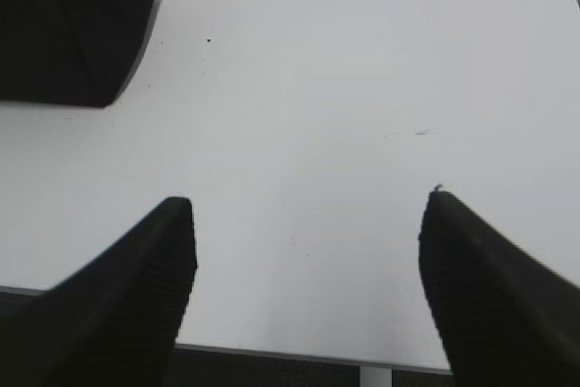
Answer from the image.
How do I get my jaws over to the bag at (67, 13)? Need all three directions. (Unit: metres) 0.173 m left, 0.005 m up, 0.268 m forward
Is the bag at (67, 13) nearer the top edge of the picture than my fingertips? yes
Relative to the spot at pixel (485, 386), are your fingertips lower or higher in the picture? higher
